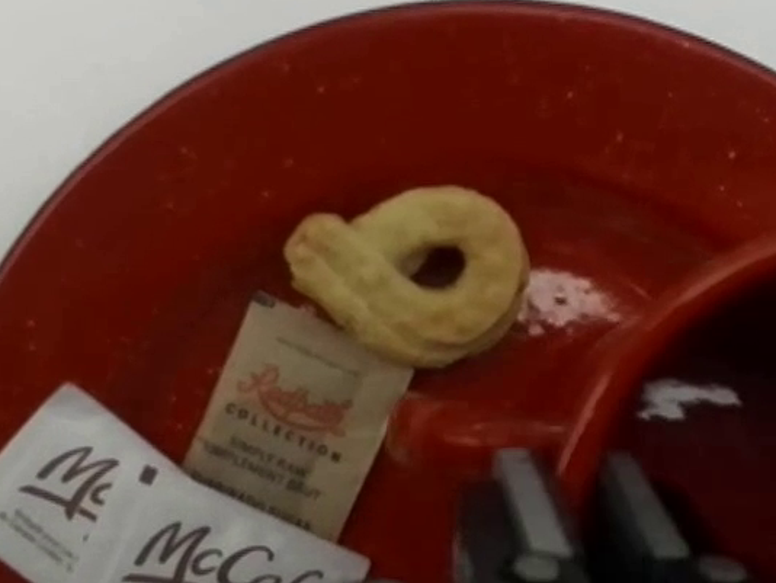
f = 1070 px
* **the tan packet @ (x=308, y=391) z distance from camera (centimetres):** 25.0
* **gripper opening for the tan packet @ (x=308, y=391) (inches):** 1.6
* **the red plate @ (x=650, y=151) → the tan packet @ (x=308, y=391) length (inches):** 3.7
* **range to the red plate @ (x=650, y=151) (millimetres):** 239
